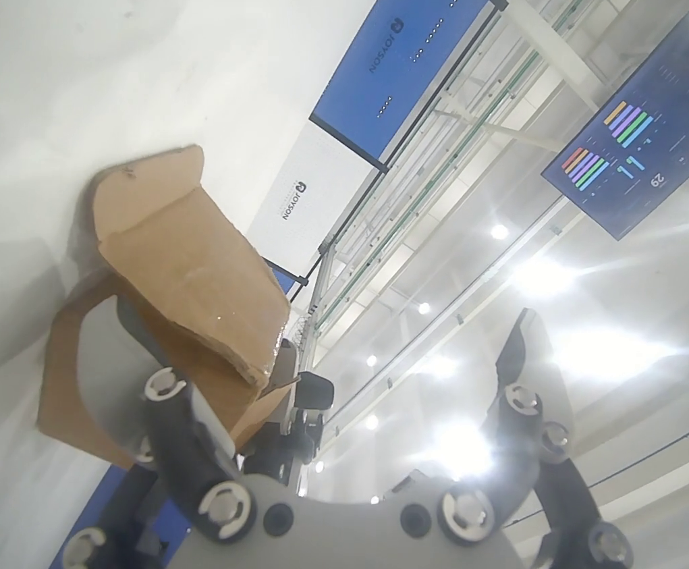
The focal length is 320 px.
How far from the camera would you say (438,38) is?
2.502 metres

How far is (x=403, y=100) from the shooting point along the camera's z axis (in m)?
2.729

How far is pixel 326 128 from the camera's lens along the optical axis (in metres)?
2.922

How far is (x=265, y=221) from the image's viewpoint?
3389mm

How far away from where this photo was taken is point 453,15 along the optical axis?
95.19 inches

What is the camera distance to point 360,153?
2.965 meters

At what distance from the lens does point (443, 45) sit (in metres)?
2.513

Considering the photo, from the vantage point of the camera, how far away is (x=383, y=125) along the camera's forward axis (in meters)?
2.835

